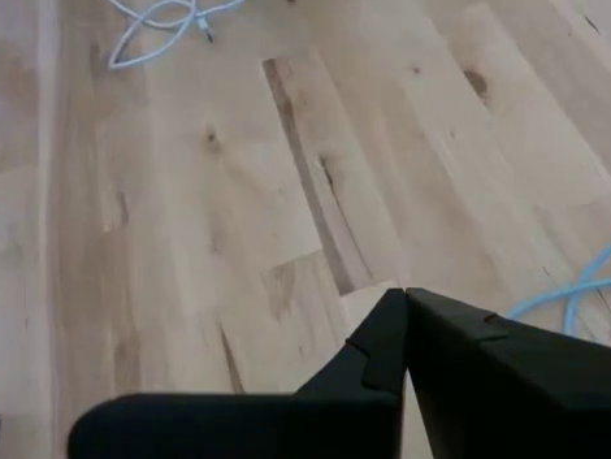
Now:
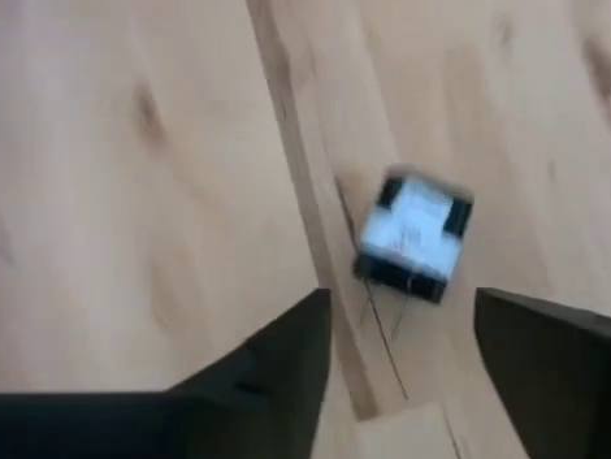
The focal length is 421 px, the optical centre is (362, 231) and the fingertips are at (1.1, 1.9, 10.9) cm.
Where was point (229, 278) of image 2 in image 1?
[257, 221]
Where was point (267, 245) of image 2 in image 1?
[280, 199]
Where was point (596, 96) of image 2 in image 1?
[476, 94]
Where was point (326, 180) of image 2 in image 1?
[315, 158]
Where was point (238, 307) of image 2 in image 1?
[263, 237]
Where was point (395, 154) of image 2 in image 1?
[355, 140]
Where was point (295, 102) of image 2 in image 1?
[295, 122]
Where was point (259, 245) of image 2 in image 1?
[275, 200]
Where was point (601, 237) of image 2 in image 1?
[491, 168]
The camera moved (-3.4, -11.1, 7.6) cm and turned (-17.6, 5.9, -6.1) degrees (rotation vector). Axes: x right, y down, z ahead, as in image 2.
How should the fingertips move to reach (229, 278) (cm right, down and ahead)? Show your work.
Match in image 1: (257, 221)
Lens distortion: small
Corrected for the turn = (257, 221) rotated by (17.6, -5.9, 6.1) degrees = (210, 69)
Disparity in y = 69 - 278 = -209 px
Pixels from centre = 69 - 231 = -162 px
Depth = (focal length · move down - pixels from centre · move ahead) / disparity = (421 · (-11.1) - (-162) · 7.6) / (-209) = (-4673.1 - (-1231.2)) / (-209) = -3441.9 / (-209) = 16.5 cm
Right of the camera = (x - centre x) · depth / focal length = (229 - 362) · 16.5 / 421 = -5.2 cm
Down from the camera = (y - centre y) · depth / focal length = (278 - 231) · 16.5 / 421 = 1.8 cm
Offset = (right, down, depth) - fingertips = (-5.2, 1.8, 16.5) - (1.1, 1.9, 10.9) = (-6.3, -0.1, 5.6) cm
Between the fingers? no
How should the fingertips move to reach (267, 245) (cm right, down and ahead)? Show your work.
Match in image 1: (280, 199)
Lens distortion: small
Corrected for the turn = (280, 199) rotated by (17.6, -5.9, 6.1) degrees = (237, 46)
Disparity in y = 46 - 245 = -199 px
Pixels from centre = 46 - 231 = -185 px
Depth = (focal length · move down - pixels from centre · move ahead) / disparity = (421 · (-11.1) - (-185) · 7.6) / (-199) = (-4673.1 - (-1406)) / (-199) = -3267.1 / (-199) = 16.4 cm
Right of the camera = (x - centre x) · depth / focal length = (267 - 362) · 16.4 / 421 = -3.7 cm
Down from the camera = (y - centre y) · depth / focal length = (245 - 231) · 16.4 / 421 = 0.5 cm
Offset = (right, down, depth) - fingertips = (-3.7, 0.5, 16.4) - (1.1, 1.9, 10.9) = (-4.8, -1.4, 5.5) cm
Between the fingers? no
